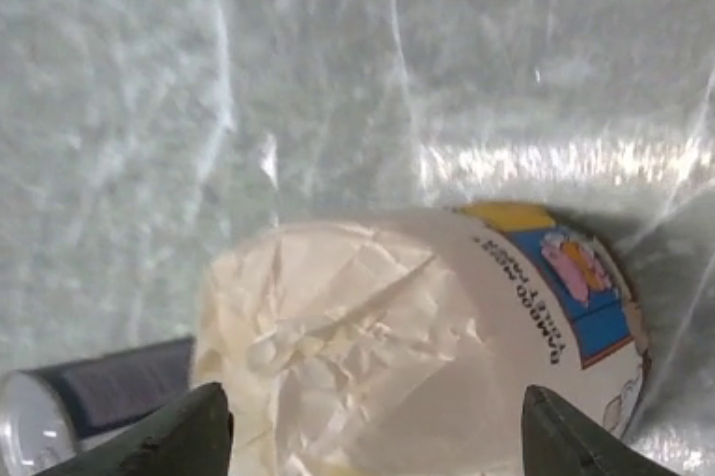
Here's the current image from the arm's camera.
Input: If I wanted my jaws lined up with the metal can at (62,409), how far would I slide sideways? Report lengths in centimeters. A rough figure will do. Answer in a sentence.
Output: Taken left-right from the claw, the metal can at (62,409) is located 14 centimeters left.
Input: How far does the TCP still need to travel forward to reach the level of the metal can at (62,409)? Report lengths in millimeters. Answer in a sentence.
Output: In the pointing direction, the distance still to close between the jaws and the metal can at (62,409) is 87 millimeters.
